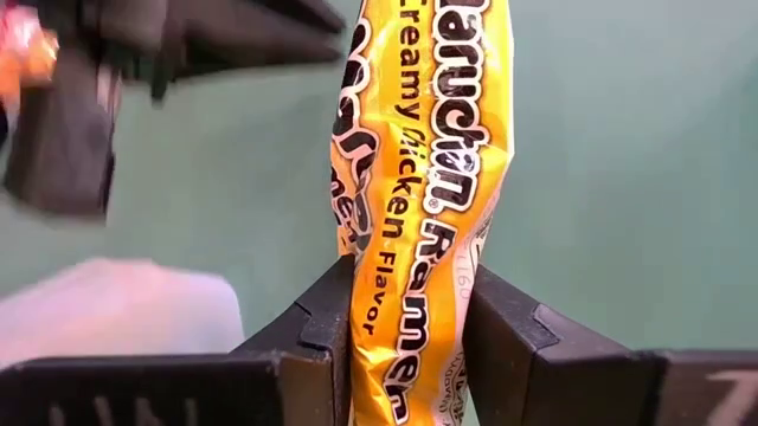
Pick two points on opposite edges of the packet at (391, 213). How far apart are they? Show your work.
Real size: about 3.6 cm
Endpoints: (335, 213), (492, 213)
Apparent size = 492 - 335 = 157 px
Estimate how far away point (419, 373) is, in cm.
7.6
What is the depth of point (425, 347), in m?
0.076
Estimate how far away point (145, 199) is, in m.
0.242
